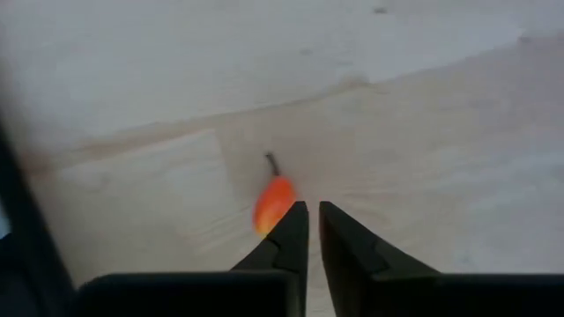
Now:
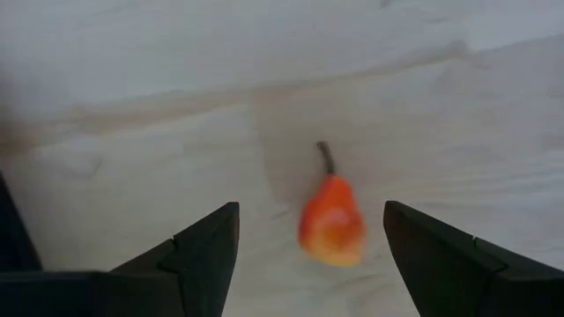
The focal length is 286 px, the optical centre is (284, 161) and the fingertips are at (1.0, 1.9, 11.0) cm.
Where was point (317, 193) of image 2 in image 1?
[266, 191]
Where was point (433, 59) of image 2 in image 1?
[344, 90]
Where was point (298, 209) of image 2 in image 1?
[254, 203]
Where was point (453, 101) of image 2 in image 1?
[362, 119]
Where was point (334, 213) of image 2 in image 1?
[277, 202]
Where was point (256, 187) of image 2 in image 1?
[223, 190]
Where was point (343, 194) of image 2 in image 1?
[285, 190]
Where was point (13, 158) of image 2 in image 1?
[41, 178]
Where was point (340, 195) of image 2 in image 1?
[282, 191]
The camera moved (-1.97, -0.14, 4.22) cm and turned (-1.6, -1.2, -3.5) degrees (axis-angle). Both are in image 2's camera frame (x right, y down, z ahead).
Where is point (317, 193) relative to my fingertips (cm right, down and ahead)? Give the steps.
Same point in image 1: (266, 191)
Lens distortion: small
With the camera's turn undone = (266, 191) rotated by (1.6, 1.2, 3.5) degrees = (270, 182)
Disparity in x = 270 - 317 = -47 px
Pixels from centre = 270 - 284 = -14 px
Depth = (focal length · move right - pixels from centre · move ahead) / disparity = (286 · (-1.97) - (-14) · 4.22) / (-47) = (-563.42 - (-59.08)) / (-47) = -504.34 / (-47) = 10.7 cm
Right of the camera = (x - centre x) · depth / focal length = (317 - 284) · 10.7 / 286 = 1.2 cm
Down from the camera = (y - centre y) · depth / focal length = (193 - 161) · 10.7 / 286 = 1.2 cm
Offset = (right, down, depth) - fingertips = (1.2, 1.2, 10.7) - (1.0, 1.9, 11.0) = (0.2, -0.7, -0.3) cm
Between the fingers? yes
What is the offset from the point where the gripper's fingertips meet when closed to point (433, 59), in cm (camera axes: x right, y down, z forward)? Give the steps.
Same point in image 1: (344, 90)
Lens distortion: small
With the camera's turn undone = (344, 90) rotated by (1.6, 1.2, 3.5) degrees = (355, 85)
Disparity in x = 355 - 433 = -78 px
Pixels from centre = 355 - 284 = 71 px
Depth = (focal length · move right - pixels from centre · move ahead) / disparity = (286 · (-1.97) - 71 · 4.22) / (-78) = (-563.42 - 299.62) / (-78) = -863.04 / (-78) = 11.1 cm
Right of the camera = (x - centre x) · depth / focal length = (433 - 284) · 11.1 / 286 = 5.8 cm
Down from the camera = (y - centre y) · depth / focal length = (59 - 161) · 11.1 / 286 = -4.0 cm
Offset = (right, down, depth) - fingertips = (5.8, -4.0, 11.1) - (1.0, 1.9, 11.0) = (4.8, -5.9, 0.1) cm
Between the fingers? no
